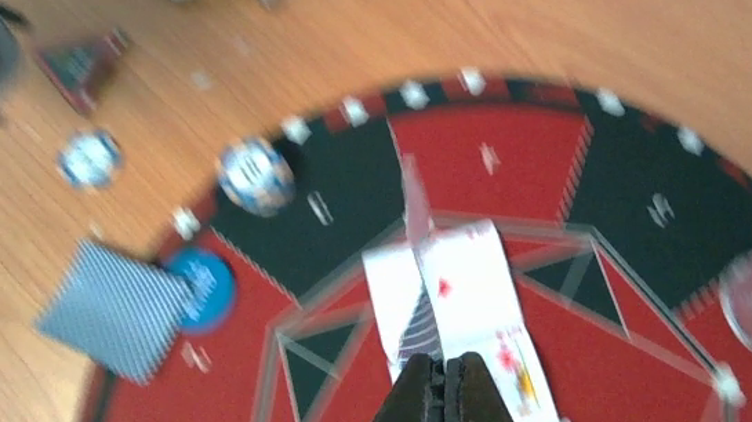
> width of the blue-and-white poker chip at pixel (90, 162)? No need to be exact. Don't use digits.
Forty millimetres
